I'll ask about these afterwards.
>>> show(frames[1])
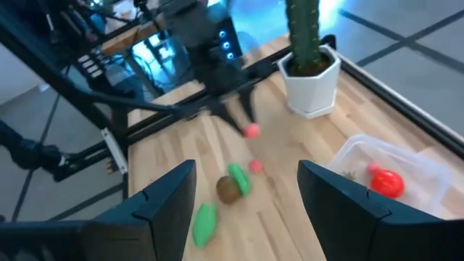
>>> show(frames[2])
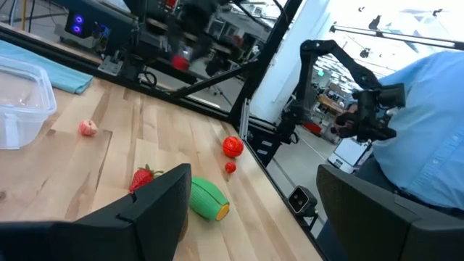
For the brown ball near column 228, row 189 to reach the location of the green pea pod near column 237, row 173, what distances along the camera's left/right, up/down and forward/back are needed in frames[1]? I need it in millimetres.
Right: 22 mm / up: 29 mm / forward: 37 mm.
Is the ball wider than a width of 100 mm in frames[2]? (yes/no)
No.
